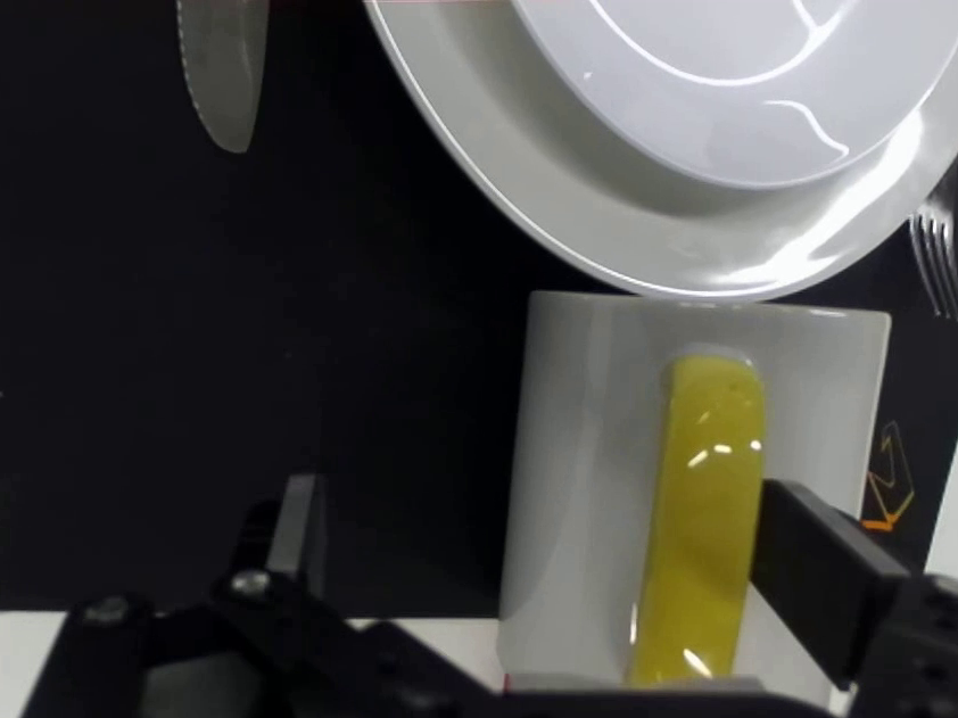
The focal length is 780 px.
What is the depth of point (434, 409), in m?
0.219
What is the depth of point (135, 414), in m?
0.188
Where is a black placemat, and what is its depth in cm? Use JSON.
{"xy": [120, 343], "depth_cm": 18.4}
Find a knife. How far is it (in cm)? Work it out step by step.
Position in the image: (224, 80)
Opposite edges: (184, 76), (262, 76)
Apparent size = 262 - 184 = 78 px
True size ~ 1.8 cm
Distance = focal length * true size / apparent size = 780 * 1.8 / 78 = 18.0 cm
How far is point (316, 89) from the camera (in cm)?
19.0
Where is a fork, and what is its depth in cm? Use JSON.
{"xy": [939, 267], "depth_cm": 28.4}
